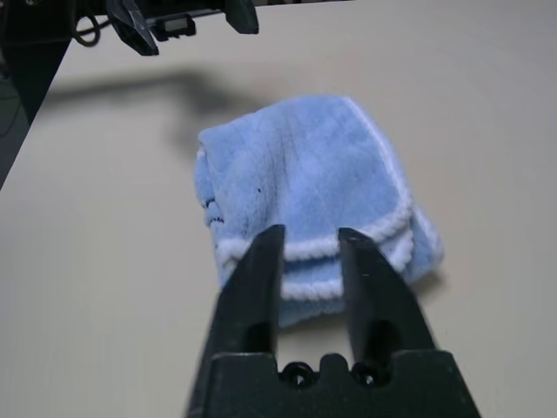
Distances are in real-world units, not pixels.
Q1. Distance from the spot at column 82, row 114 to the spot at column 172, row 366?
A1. 10.9 in

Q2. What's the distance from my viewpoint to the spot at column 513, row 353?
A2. 6.4 in

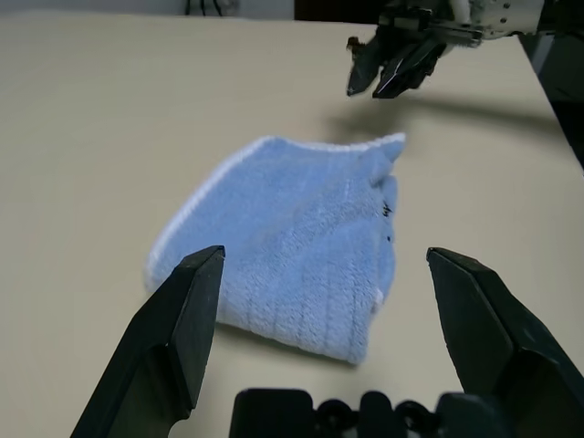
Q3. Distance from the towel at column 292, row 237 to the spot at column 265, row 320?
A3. 2.0 in

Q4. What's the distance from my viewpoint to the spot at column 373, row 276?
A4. 7.5 in

